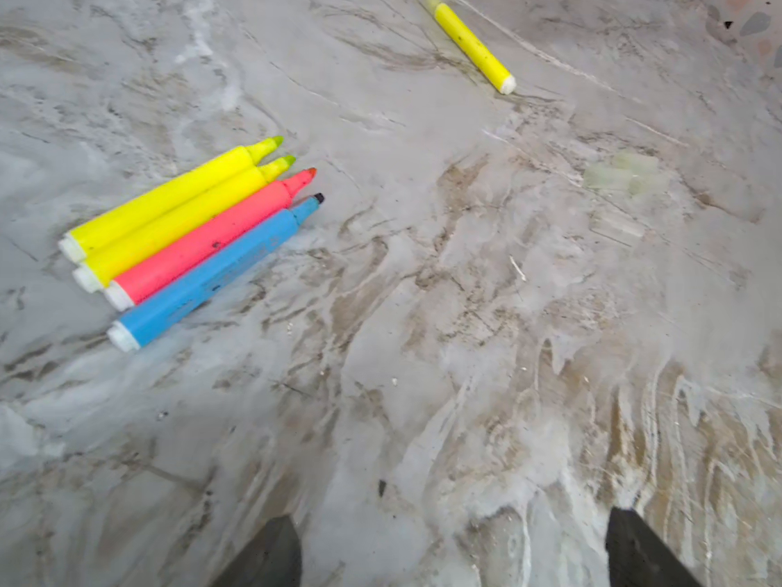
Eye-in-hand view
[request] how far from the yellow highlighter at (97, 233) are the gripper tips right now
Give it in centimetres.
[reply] 21.8 cm
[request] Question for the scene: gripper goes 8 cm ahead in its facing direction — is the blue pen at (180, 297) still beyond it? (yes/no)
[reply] yes
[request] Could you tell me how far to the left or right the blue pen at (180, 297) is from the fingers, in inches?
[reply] left by 4.9 in
